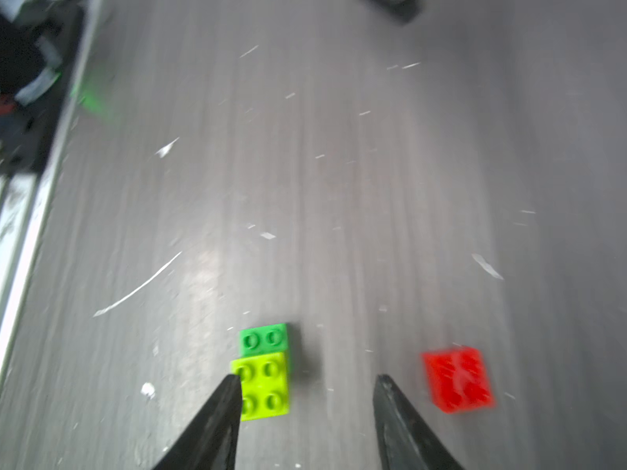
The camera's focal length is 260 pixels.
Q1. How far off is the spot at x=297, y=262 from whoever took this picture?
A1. 21.3 cm.

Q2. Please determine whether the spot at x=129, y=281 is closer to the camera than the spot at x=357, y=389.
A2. No.

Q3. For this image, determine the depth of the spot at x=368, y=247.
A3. 21.2 cm.

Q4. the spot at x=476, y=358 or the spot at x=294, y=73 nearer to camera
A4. The spot at x=476, y=358.

